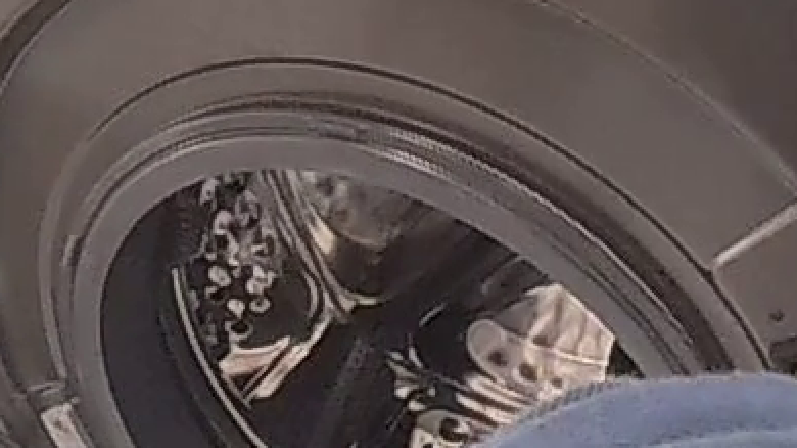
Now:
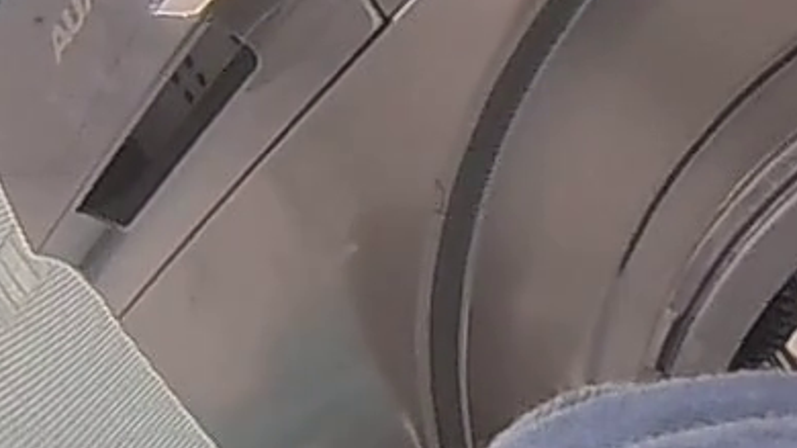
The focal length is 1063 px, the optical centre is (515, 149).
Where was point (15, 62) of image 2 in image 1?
out of view
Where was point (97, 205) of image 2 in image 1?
out of view
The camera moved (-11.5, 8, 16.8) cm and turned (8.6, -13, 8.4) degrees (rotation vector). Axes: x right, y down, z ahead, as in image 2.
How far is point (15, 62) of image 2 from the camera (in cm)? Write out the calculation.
In image 1: out of view, so can't triangulate
Depth ~ 37.4 cm
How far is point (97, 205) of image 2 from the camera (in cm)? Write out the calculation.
In image 1: out of view, so can't triangulate
Depth ~ 37.3 cm
